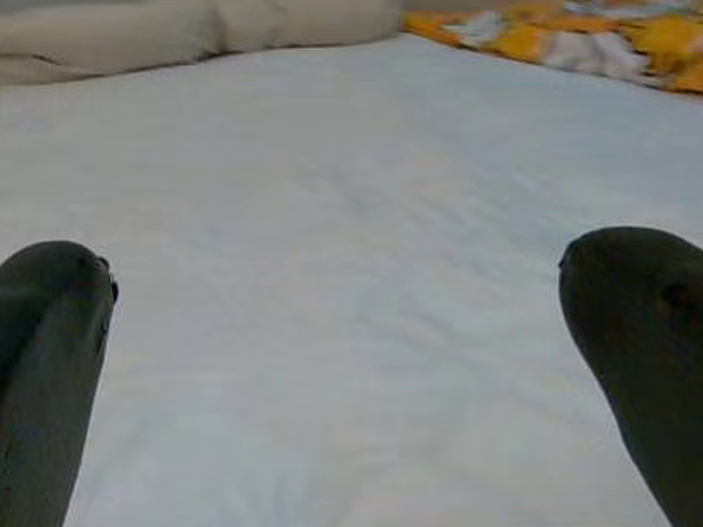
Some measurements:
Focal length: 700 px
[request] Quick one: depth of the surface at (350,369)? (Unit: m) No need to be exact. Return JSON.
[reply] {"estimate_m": 0.42}
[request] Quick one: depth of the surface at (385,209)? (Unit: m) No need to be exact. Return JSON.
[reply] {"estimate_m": 0.63}
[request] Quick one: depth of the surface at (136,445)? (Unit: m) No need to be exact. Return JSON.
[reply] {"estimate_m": 0.37}
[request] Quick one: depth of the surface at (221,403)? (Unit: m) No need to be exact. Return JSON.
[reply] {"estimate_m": 0.40}
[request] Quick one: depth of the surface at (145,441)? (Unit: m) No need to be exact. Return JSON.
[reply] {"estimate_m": 0.37}
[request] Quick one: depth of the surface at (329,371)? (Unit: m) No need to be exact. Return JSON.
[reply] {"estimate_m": 0.42}
